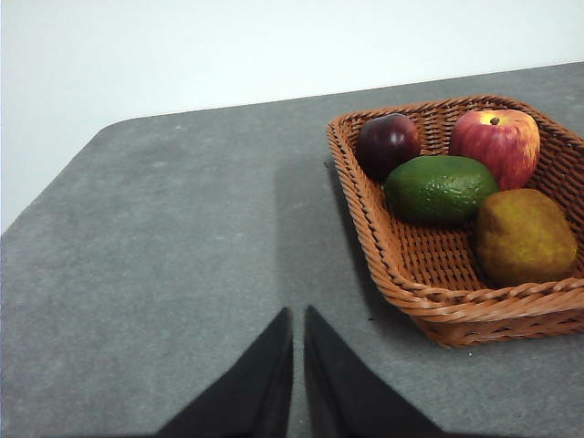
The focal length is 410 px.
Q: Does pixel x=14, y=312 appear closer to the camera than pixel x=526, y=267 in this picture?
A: no
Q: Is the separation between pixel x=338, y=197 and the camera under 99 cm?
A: yes
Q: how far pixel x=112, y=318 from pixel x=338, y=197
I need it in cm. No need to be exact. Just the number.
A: 23
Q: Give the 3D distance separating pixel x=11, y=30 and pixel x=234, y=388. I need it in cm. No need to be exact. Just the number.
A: 75
